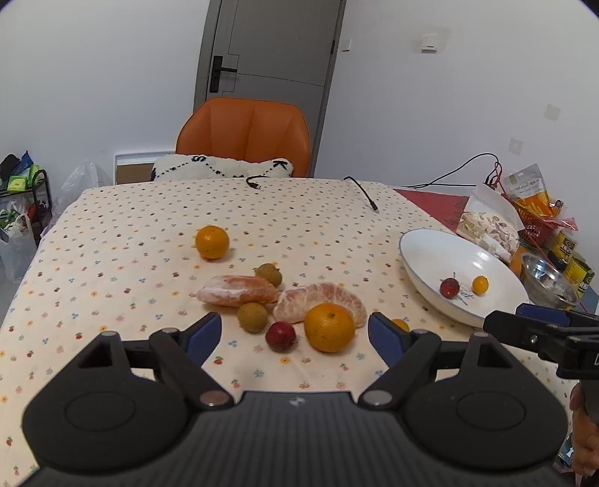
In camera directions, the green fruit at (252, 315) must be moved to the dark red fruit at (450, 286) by 8.7 in right, 0.4 in up and 3.0 in forward.
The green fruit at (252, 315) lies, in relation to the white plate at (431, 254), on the left side of it in the image.
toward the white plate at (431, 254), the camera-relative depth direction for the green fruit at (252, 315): farther
